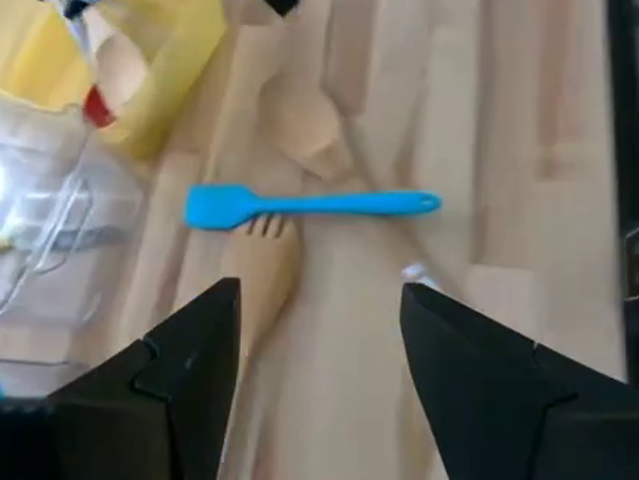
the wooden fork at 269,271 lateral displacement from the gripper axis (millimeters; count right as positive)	-15
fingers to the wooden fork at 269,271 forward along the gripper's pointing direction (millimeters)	245
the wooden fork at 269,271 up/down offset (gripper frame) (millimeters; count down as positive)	108
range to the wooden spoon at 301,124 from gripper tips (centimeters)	32.3
